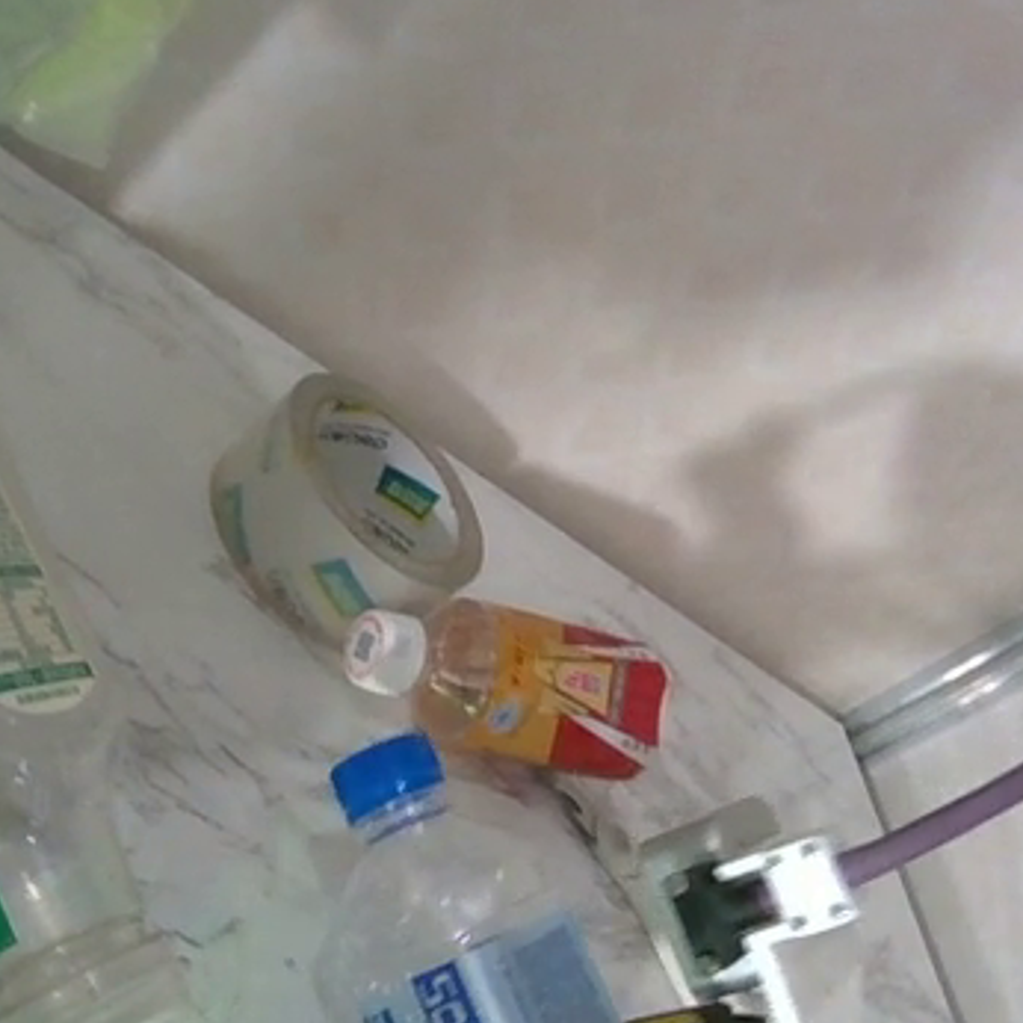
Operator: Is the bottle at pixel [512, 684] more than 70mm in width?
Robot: no
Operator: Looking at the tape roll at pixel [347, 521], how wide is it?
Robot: about 92mm
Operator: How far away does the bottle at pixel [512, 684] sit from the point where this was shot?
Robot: about 426mm
